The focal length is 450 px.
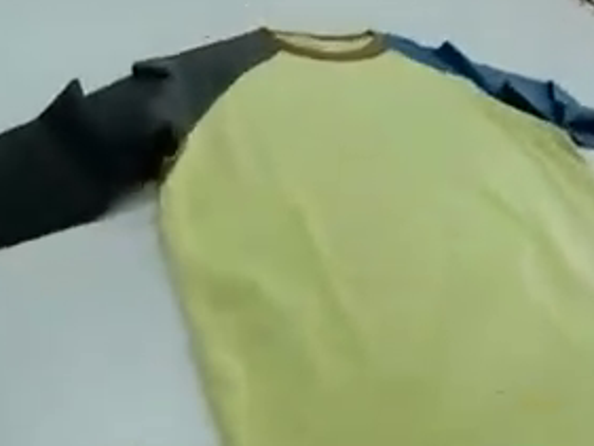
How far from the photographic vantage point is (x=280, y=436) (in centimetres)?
16.3

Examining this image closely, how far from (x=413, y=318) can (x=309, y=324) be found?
52 mm

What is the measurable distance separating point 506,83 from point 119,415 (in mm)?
424

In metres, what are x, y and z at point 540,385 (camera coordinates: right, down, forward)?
(0.122, 0.079, 0.191)

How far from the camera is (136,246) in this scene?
0.726ft

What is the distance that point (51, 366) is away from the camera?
16.9cm

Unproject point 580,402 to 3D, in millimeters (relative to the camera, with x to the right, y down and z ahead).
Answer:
(147, 90, 185)

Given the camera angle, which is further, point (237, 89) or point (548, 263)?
point (237, 89)

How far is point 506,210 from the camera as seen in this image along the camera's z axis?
0.28m

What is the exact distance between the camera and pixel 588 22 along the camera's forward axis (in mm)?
968

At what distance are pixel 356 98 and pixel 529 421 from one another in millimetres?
267

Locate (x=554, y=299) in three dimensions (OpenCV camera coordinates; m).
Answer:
(0.153, 0.042, 0.233)

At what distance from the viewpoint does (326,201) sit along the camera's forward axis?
26.0 cm

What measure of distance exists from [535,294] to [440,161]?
0.387 ft

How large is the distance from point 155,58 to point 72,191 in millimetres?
162

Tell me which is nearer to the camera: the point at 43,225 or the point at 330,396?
the point at 330,396

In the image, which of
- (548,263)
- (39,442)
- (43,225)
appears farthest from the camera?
(548,263)

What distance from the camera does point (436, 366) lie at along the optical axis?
19.3cm

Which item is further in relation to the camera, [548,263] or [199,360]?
[548,263]

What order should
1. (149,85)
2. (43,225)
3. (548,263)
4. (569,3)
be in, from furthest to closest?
(569,3), (149,85), (548,263), (43,225)

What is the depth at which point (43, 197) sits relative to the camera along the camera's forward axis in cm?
23.5

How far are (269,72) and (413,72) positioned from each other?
14.0cm

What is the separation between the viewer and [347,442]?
16.4 cm
